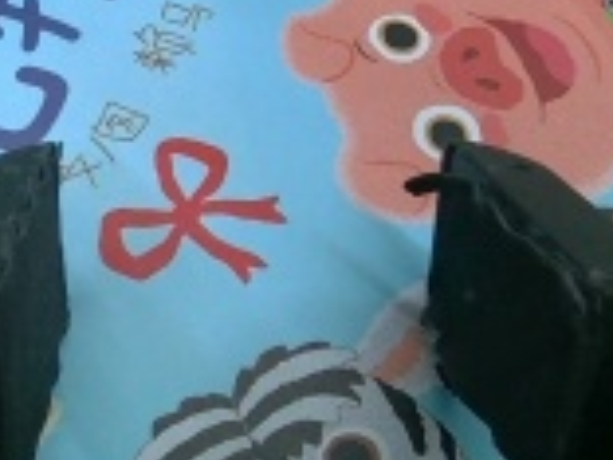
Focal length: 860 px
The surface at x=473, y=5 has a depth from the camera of 139 mm.
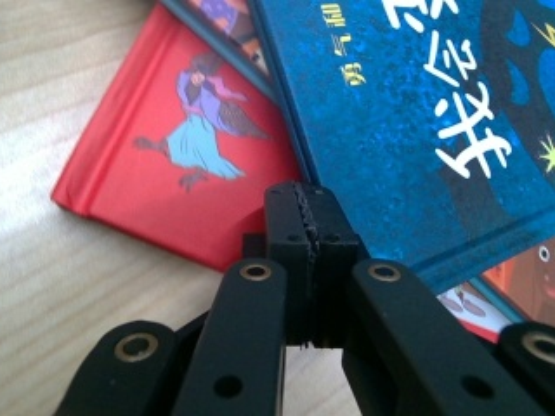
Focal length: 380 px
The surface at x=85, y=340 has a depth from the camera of 96 mm.
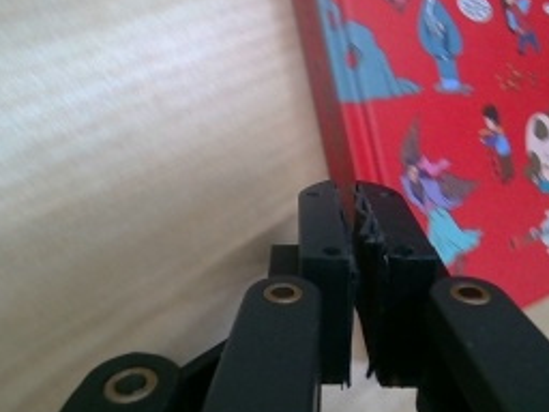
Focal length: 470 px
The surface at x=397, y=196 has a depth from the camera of 90 mm.
